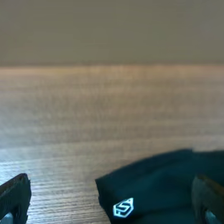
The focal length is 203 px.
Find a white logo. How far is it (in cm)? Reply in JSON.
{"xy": [123, 208], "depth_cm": 17.1}
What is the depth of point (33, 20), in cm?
19.0
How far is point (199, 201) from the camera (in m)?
0.087
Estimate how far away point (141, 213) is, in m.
0.172
